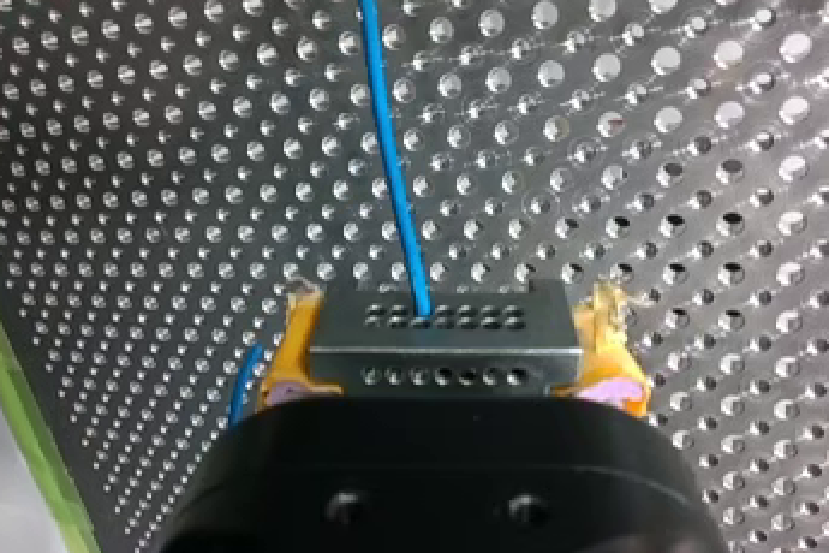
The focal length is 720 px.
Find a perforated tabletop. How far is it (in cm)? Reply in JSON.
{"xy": [714, 164], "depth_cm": 25.8}
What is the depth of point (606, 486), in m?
0.07
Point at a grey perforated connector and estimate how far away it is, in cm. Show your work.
Position in the image: (440, 357)
Endpoints: (308, 339), (577, 339)
Span in the image = 577 - 308 = 269 px
True span ≈ 4.4 cm
Depth = focal length × true span / span in the image = 720 × 4.4 / 269 = 11.8 cm
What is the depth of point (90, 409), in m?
0.47
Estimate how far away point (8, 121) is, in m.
0.38
